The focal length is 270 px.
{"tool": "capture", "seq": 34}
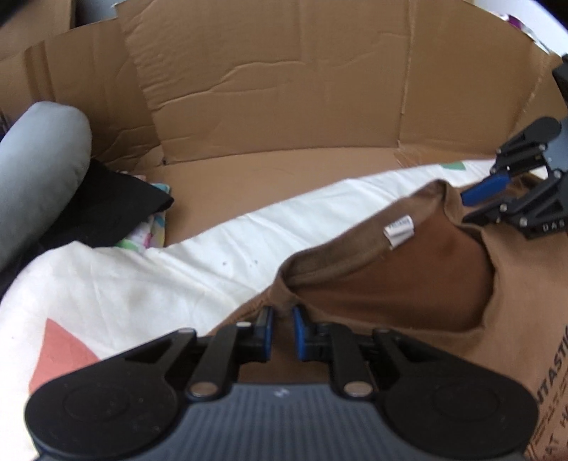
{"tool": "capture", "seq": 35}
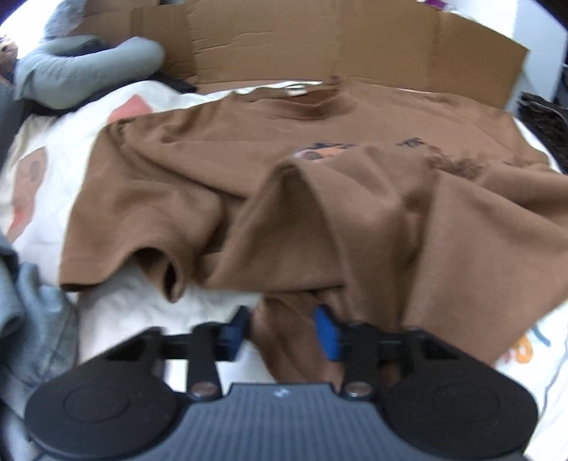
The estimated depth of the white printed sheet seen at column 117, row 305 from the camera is 15 centimeters.
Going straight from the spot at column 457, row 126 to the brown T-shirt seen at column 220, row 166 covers 33 centimeters.
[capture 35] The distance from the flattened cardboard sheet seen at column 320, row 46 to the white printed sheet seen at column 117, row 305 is 49 centimeters.
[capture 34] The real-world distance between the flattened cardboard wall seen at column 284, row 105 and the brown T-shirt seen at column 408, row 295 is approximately 23 centimeters.
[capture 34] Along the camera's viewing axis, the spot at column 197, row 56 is 21 centimeters out.
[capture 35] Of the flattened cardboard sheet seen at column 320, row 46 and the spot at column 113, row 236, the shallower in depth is the spot at column 113, row 236.
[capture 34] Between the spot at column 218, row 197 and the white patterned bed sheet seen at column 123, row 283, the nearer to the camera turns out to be the white patterned bed sheet seen at column 123, row 283.
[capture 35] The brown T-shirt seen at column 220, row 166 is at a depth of 19 centimeters.
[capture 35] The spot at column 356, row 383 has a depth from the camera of 6 centimeters.
